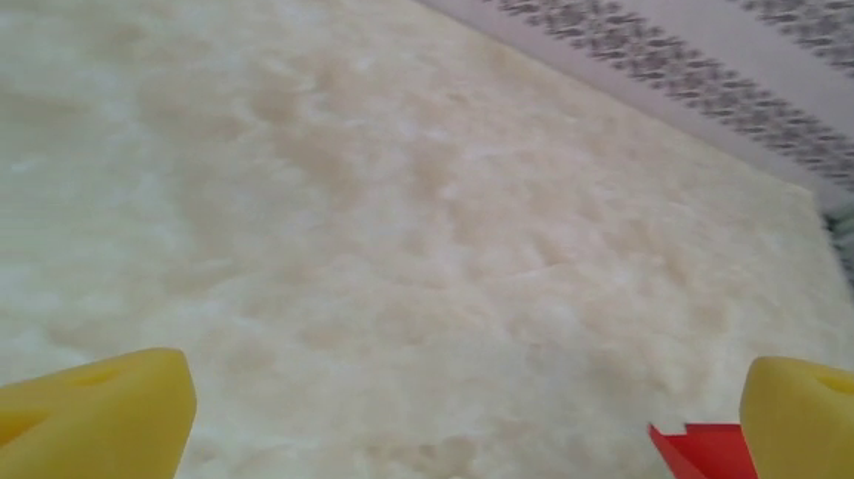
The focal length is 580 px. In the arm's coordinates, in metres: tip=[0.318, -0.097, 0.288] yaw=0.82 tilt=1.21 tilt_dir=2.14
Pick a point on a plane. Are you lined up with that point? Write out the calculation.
Plane: pixel (711, 470)
Where the gripper would land, going straight down: below the image
Offset right in the image ≈ 0.234 m
Offset up in the image ≈ 0.035 m
Image right, in the arm's axes = (cos(yaw), sin(yaw)) = (cos(0.82), sin(0.82)) = (0.682, 0.731)
Image up, in the arm's axes = (-sin(yaw), cos(yaw)) = (-0.731, 0.682)
Move = offset right × image right + offset up × image up = 0.234 × (0.682, 0.731) + 0.035 × (-0.731, 0.682) = (0.134, 0.195) m
Target = tip + move = (0.318, -0.097) + (0.134, 0.195) = (0.452, 0.098) m
Length of the move = √(0.134² + 0.195²) = 0.237 m
Lined up (within 0.02 m)? 0.237 ≥ 0.02, so no
